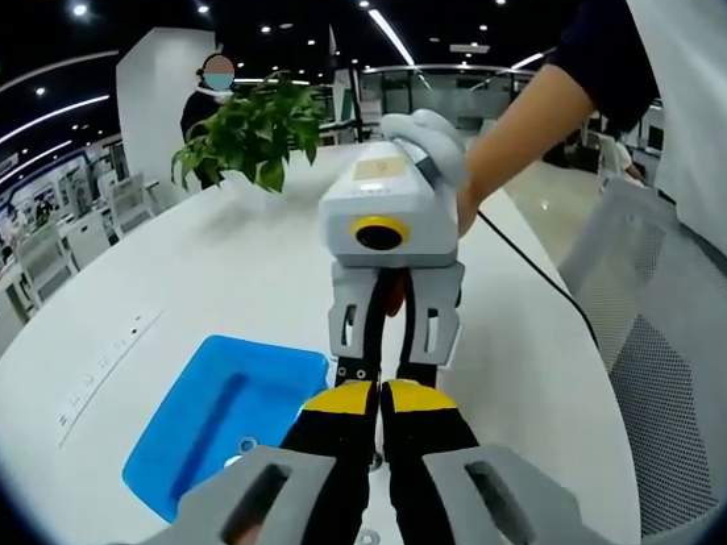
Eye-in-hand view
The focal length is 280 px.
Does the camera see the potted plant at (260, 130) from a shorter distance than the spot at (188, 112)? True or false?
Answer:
true
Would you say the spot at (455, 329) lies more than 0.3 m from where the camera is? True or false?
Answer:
false
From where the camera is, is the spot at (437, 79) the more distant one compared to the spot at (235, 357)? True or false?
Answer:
true
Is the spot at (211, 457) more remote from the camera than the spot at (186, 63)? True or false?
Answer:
false
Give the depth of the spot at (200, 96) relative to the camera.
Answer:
approx. 1.058 m
